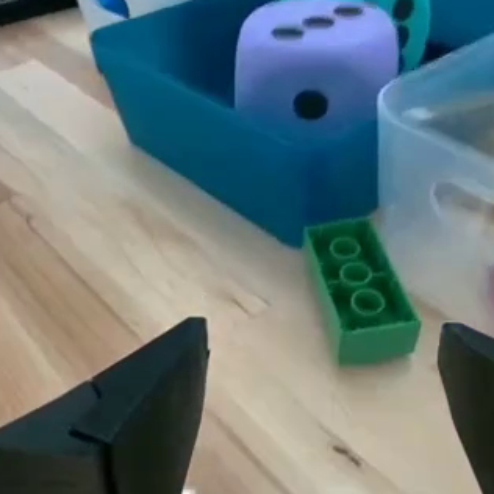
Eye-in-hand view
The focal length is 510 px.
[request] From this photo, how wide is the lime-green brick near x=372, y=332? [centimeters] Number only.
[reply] 3.3
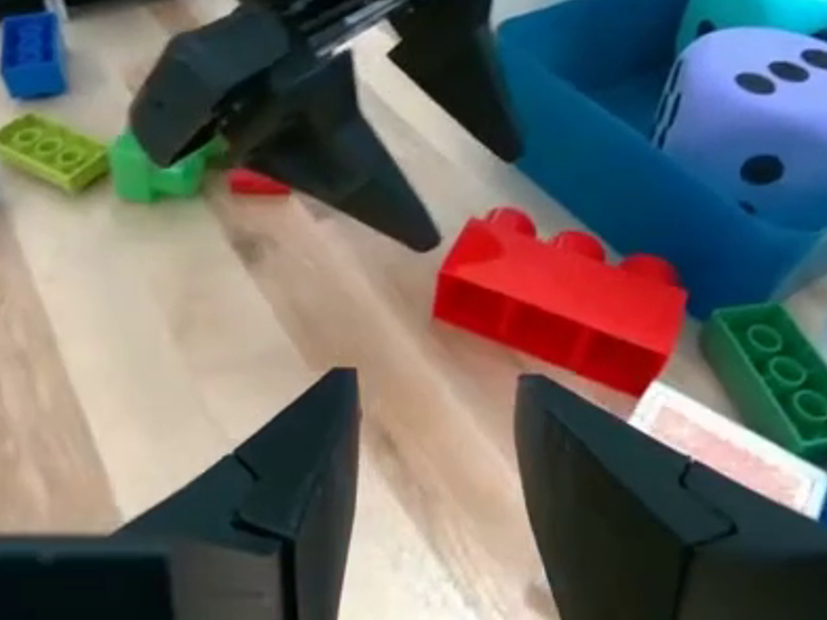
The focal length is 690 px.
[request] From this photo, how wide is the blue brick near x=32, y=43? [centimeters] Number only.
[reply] 4.0
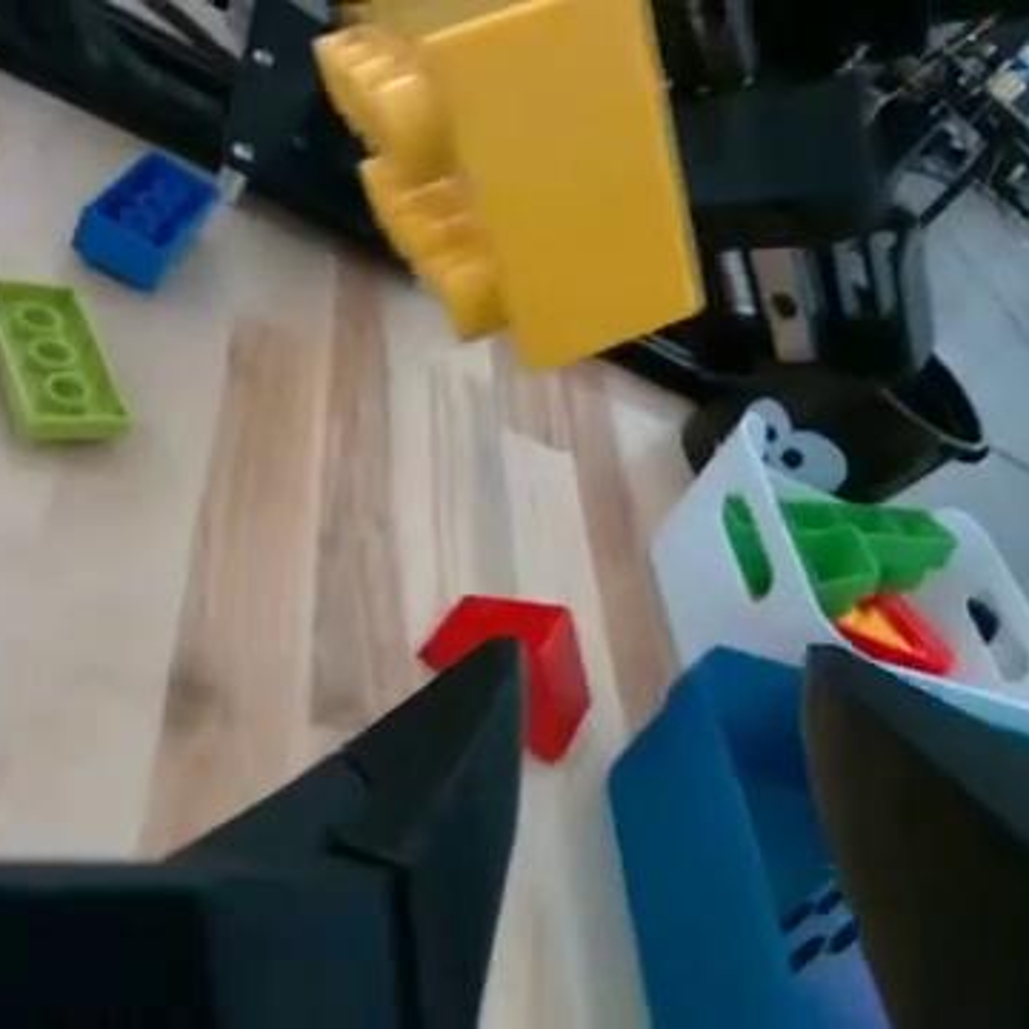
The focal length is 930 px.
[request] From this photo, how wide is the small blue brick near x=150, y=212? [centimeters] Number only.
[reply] 4.0
